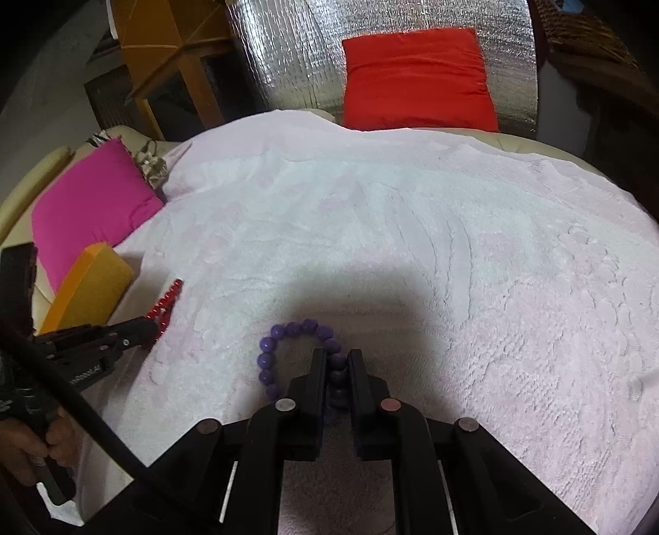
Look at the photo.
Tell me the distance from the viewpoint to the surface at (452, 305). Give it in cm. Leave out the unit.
13.5

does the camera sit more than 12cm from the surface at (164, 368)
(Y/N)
Y.

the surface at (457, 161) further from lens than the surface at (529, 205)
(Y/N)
Y.

